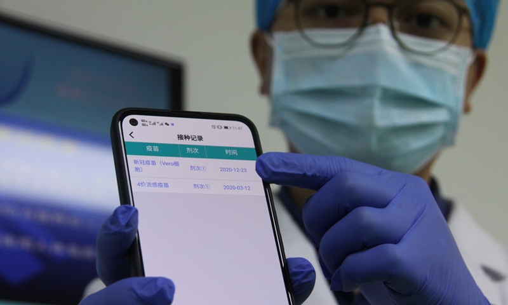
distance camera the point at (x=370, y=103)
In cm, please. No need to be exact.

Maybe 72 cm.

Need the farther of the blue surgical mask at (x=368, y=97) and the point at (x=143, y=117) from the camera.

The more distant is the blue surgical mask at (x=368, y=97).

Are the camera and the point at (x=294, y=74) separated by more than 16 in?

Yes

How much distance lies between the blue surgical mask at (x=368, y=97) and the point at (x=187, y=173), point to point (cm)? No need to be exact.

My estimate is 28 cm.

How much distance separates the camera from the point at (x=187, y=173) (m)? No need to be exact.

0.48 m, roughly.

